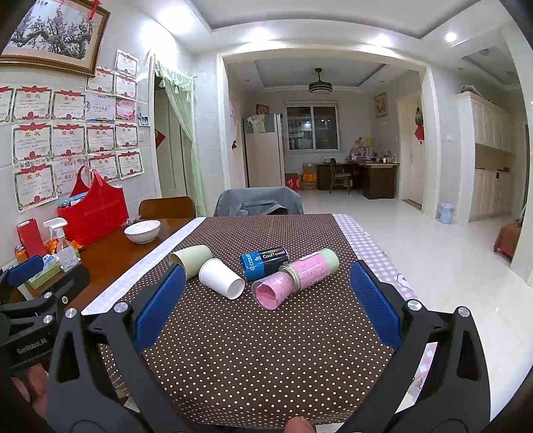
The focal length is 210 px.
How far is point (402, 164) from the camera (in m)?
3.340
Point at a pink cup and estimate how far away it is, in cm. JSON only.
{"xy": [272, 289], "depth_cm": 35.3}
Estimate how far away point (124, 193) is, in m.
1.211
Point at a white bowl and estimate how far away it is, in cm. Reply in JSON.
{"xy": [141, 233], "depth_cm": 67.8}
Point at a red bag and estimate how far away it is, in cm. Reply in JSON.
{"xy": [100, 212], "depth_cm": 78.2}
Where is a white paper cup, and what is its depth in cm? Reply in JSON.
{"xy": [215, 275], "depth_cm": 41.0}
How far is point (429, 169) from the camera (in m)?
2.440
